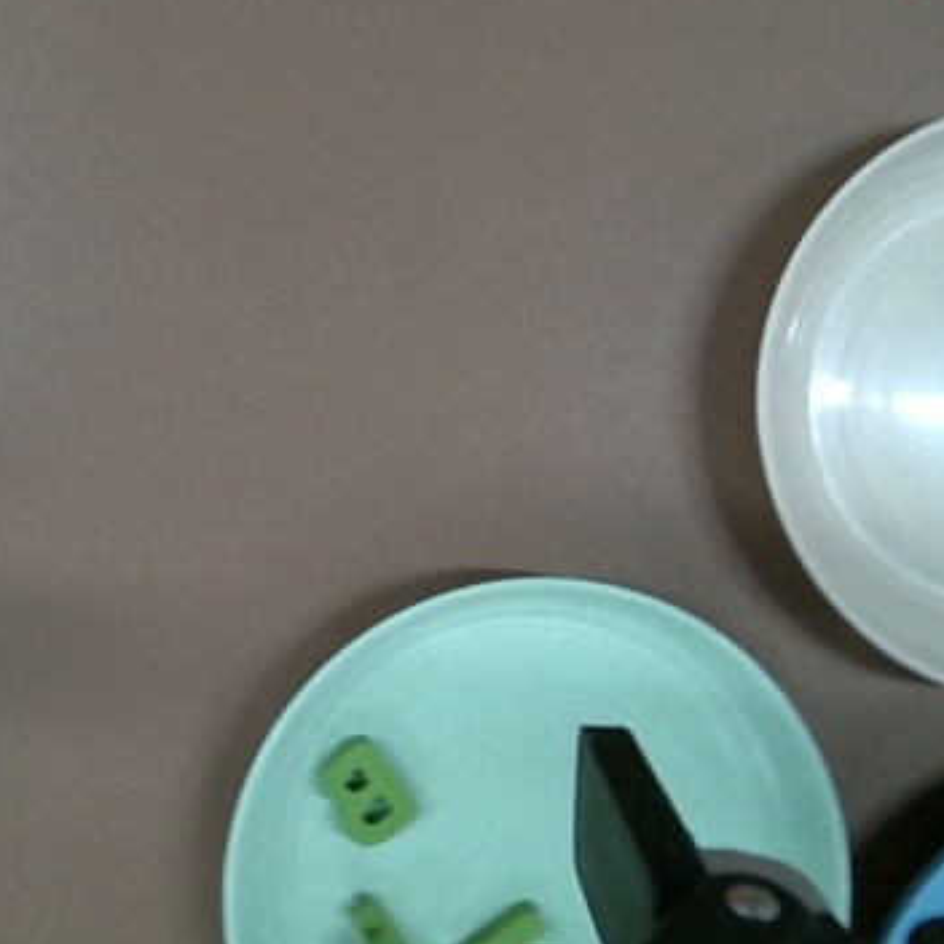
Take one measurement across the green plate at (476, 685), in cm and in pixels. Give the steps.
Actual size ≈ 18.6 cm
Endpoints: (225, 861), (798, 718)
Size in pixels = sqrt((798 - 225)^2 + (861 - 718)^2) = 591 px
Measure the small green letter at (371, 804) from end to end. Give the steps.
Actual size ≈ 3.4 cm
Endpoints: (335, 750), (392, 835)
Size in pixels = sqrt((392 - 335)^2 + (835 - 750)^2) = 102 px
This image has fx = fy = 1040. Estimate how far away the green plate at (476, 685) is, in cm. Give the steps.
Depth = focal length * actual size / size in pixels = 1040 * 18.6 / 591 = 32.7 cm
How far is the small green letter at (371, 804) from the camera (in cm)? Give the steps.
Depth = focal length * actual size / size in pixels = 1040 * 3.4 / 102 = 34.7 cm
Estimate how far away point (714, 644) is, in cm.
33.1
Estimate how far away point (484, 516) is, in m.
0.353
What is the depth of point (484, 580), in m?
0.353
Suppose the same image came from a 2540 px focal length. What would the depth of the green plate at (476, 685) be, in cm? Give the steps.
Depth = focal length * actual size / size in pixels = 2540 * 18.6 / 591 = 79.9 cm
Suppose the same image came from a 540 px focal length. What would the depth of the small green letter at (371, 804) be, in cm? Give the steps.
Depth = focal length * actual size / size in pixels = 540 * 3.4 / 102 = 18.0 cm
